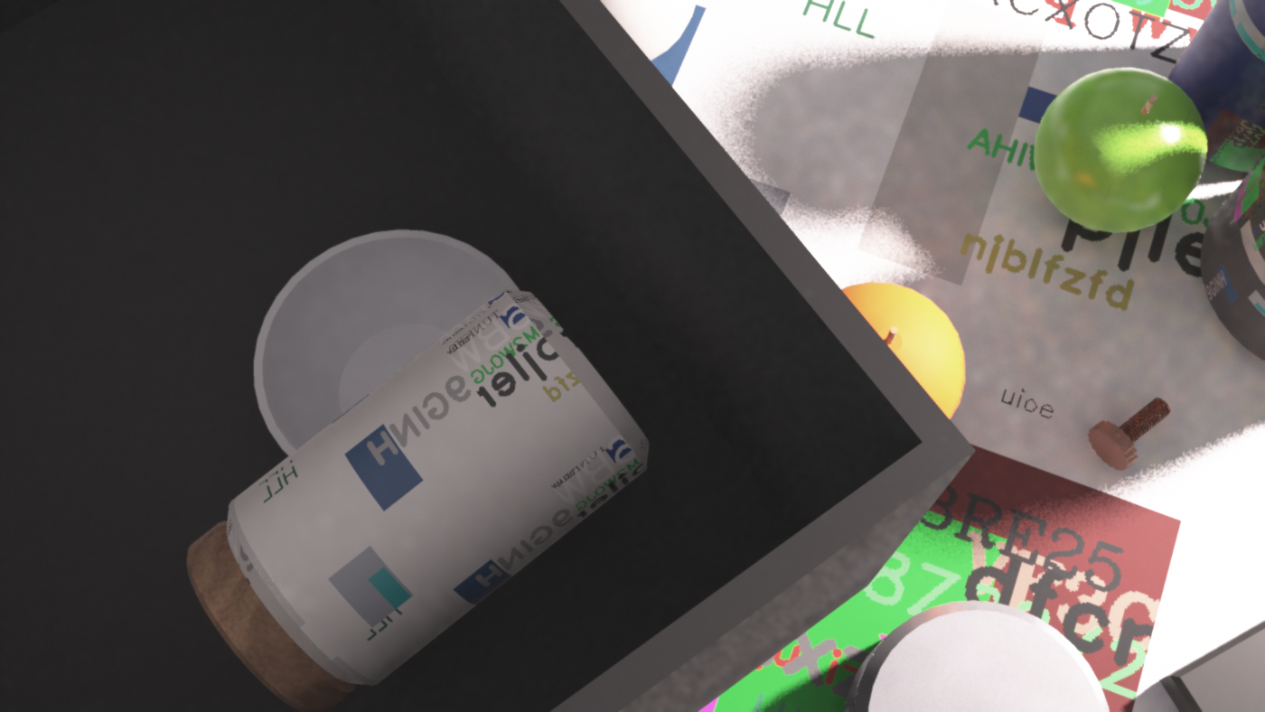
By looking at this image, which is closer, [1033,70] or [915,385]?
[915,385]

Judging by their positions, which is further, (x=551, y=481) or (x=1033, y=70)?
(x=1033, y=70)

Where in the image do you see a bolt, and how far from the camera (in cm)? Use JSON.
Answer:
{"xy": [1124, 435], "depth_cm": 51.4}

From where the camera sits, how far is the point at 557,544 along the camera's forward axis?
0.515 metres

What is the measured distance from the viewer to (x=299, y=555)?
1.341ft

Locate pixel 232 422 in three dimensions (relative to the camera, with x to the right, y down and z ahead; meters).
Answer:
(-0.150, 0.025, 0.531)

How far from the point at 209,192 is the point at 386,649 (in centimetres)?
23.0

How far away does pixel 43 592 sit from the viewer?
20.02 inches

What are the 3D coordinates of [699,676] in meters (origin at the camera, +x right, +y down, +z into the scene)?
(0.018, 0.088, 0.387)

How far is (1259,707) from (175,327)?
415 mm

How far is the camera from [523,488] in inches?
16.36

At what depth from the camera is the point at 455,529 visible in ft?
1.354

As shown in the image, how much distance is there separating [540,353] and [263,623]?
0.112 m

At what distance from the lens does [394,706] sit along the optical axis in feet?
1.623

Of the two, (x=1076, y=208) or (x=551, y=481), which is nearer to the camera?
(x=551, y=481)

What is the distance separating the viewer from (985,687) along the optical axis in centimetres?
46.6

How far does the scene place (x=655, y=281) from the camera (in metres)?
0.485

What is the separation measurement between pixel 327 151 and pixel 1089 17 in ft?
1.058
